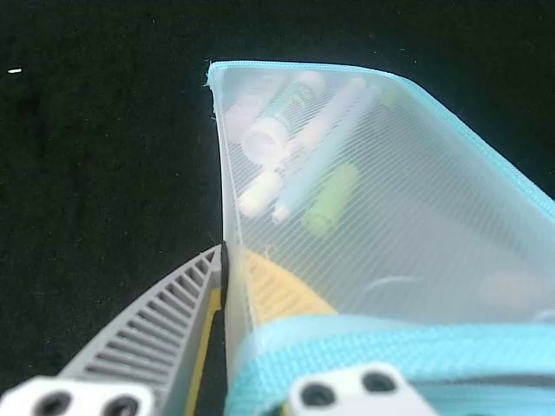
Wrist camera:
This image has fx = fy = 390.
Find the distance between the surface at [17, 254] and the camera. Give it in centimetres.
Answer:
23.0 cm from the camera.
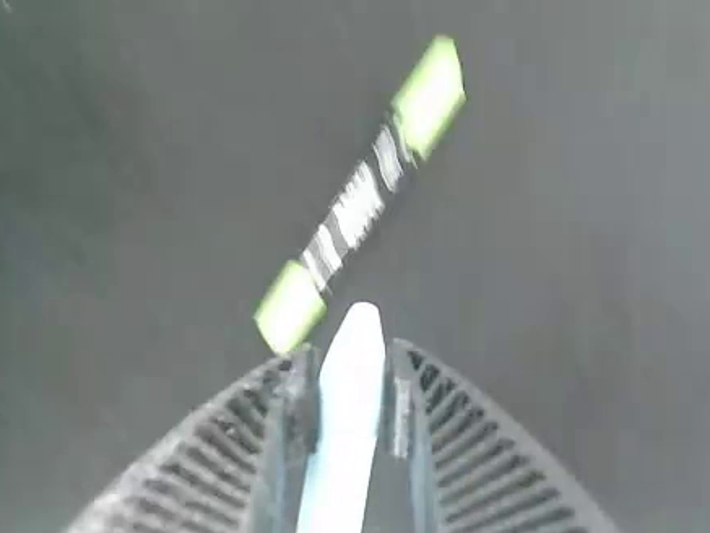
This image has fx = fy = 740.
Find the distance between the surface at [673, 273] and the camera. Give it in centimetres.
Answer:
32.1 cm from the camera.
